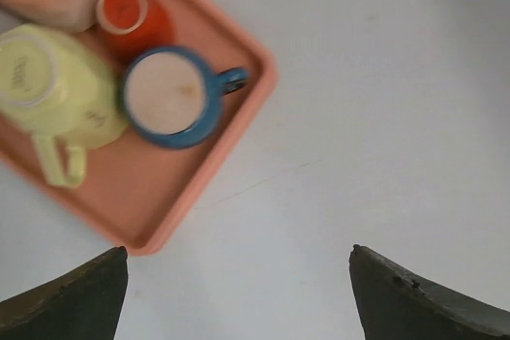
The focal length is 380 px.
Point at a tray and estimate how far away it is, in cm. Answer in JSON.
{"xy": [139, 188], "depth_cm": 36.7}
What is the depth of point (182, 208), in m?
0.351
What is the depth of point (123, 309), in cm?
39.0
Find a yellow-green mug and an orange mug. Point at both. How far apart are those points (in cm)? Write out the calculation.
Yellow-green mug: pixel (43, 78), depth: about 25.3 cm
Orange mug: pixel (134, 18), depth: about 30.1 cm
Offset across the image: about 8.0 cm
Depth offset = 30.1 - 25.3 = 4.8 cm
Straight-line distance = sqrt(offset across the image^2 + depth offset^2) = sqrt(8.0^2 + 4.8^2) = 9.3 cm
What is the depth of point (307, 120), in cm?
37.8
